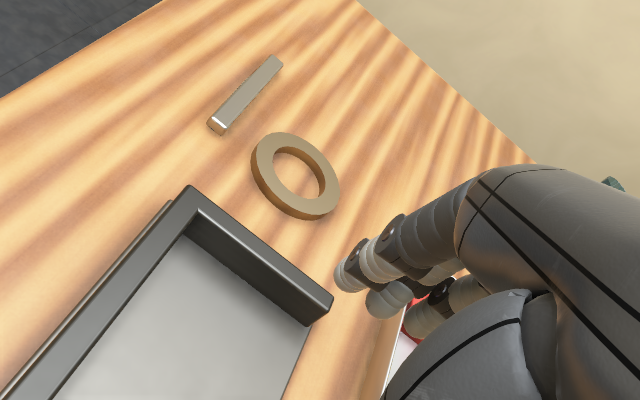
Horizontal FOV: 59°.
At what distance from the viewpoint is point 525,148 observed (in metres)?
2.21

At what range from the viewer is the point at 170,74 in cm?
48.7

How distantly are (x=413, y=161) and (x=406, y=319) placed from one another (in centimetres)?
47.4

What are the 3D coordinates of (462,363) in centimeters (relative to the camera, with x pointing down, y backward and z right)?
(2.2, -7.5, 1.9)

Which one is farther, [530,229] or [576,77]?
[576,77]

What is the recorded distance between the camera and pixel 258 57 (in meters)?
0.58

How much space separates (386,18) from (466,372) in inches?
84.06

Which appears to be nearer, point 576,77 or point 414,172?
point 414,172

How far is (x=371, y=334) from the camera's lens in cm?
45.9

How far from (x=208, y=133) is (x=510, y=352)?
42.7 cm

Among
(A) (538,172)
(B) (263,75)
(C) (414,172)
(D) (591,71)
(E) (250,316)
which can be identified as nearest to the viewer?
(A) (538,172)

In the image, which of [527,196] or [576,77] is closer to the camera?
[527,196]

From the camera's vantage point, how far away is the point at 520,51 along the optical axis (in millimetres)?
2007

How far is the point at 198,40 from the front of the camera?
53.6cm

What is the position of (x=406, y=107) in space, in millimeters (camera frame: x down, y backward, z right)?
(-115, -708, 108)

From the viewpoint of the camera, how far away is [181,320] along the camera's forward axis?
360 millimetres

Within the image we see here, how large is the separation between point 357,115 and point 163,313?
1.144 ft

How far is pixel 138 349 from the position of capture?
0.33m

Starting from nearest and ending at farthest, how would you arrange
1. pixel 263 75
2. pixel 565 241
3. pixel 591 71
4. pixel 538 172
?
pixel 565 241 → pixel 538 172 → pixel 263 75 → pixel 591 71

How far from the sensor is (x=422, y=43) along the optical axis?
209.7 cm

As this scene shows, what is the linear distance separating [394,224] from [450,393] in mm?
80

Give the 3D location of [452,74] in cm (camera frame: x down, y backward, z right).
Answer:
(-47.0, -213.0, 49.6)
